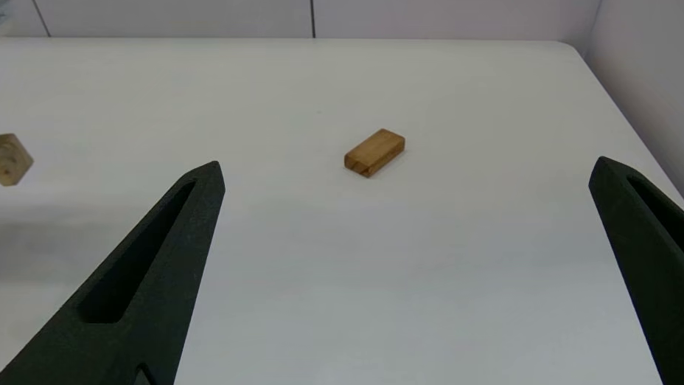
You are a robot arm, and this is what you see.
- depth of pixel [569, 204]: 38.9 cm.
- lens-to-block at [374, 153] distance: 43.3 cm.
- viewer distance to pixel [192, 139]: 49.3 cm.
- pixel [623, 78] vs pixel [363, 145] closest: Pixel [363, 145].
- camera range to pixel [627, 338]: 28.9 cm.
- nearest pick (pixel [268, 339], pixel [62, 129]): Pixel [268, 339].
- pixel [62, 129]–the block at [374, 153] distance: 34.1 cm.
